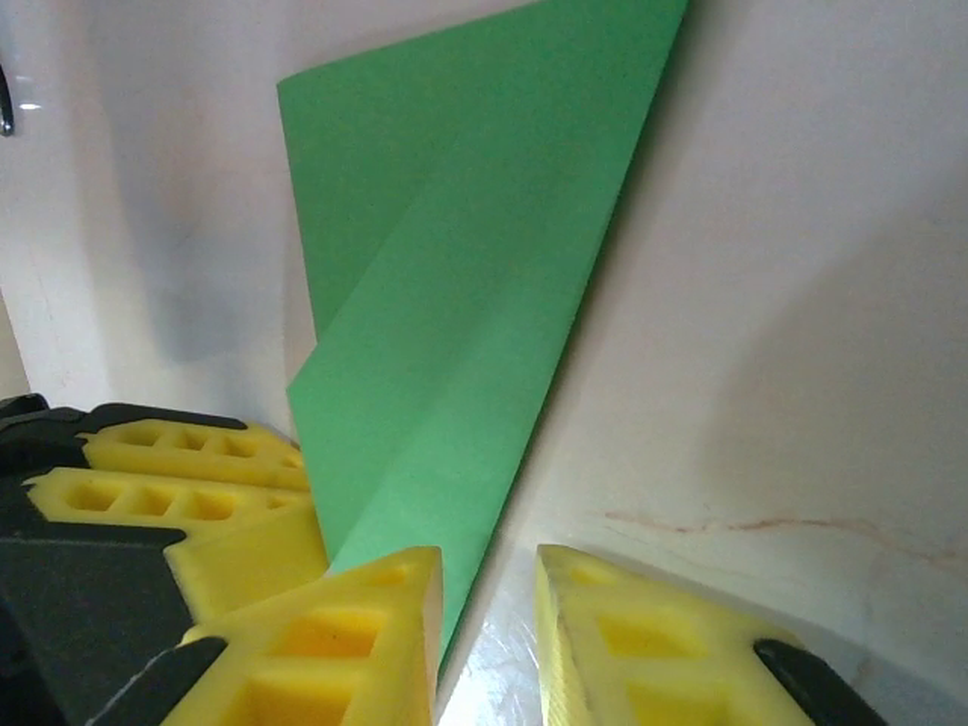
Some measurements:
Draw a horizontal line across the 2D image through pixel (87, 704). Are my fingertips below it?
No.

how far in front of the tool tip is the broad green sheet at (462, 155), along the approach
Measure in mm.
Approx. 27 millimetres.

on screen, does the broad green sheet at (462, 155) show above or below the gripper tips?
Above.

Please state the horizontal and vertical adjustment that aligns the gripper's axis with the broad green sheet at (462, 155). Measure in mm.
Left 5 millimetres; up 60 millimetres.

